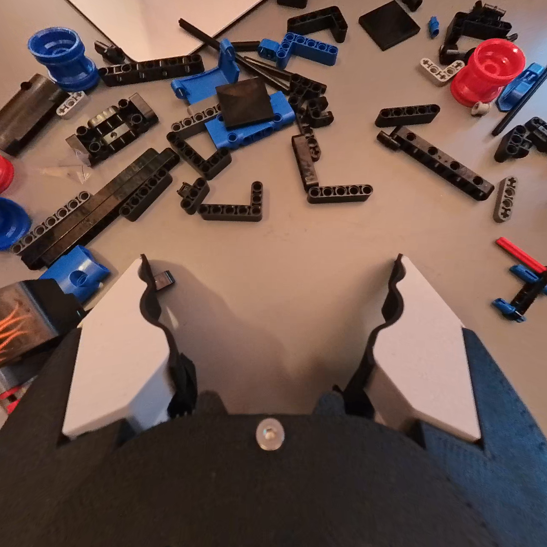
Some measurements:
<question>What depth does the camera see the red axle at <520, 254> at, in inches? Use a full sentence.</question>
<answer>From the lens, the red axle at <520, 254> is about 5 inches away.</answer>
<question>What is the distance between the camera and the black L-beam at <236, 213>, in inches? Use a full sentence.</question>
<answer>In camera coordinates, the black L-beam at <236, 213> has a depth of 6 inches.</answer>
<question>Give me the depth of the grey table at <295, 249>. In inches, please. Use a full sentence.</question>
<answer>The depth of the grey table at <295, 249> is 6 inches.</answer>
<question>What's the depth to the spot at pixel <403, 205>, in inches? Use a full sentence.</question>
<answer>From the lens, the spot at pixel <403, 205> is about 6 inches away.</answer>
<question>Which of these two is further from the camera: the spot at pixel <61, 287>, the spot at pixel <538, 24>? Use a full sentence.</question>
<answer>Of the pair the spot at pixel <61, 287> and the spot at pixel <538, 24>, the one farther out is the spot at pixel <538, 24>.</answer>
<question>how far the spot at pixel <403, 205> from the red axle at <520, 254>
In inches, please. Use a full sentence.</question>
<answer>The real-world distance between the spot at pixel <403, 205> and the red axle at <520, 254> is approximately 3 inches.</answer>
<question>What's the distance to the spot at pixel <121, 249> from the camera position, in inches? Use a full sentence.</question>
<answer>The spot at pixel <121, 249> lies at roughly 6 inches from the camera.</answer>
